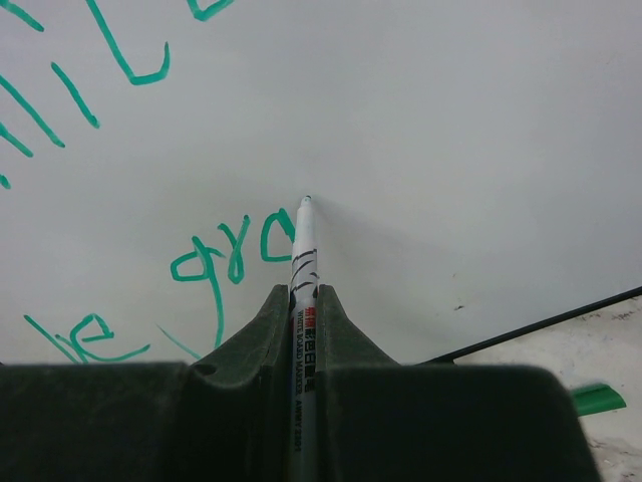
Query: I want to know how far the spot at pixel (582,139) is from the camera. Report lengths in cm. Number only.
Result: 17.8
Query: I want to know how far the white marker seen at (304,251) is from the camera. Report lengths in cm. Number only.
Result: 15.2
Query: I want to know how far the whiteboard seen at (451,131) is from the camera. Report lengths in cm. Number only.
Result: 17.3
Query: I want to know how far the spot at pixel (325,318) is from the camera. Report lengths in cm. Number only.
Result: 10.7
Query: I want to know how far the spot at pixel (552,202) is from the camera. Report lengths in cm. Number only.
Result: 19.4
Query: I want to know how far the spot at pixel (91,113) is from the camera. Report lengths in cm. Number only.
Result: 16.0
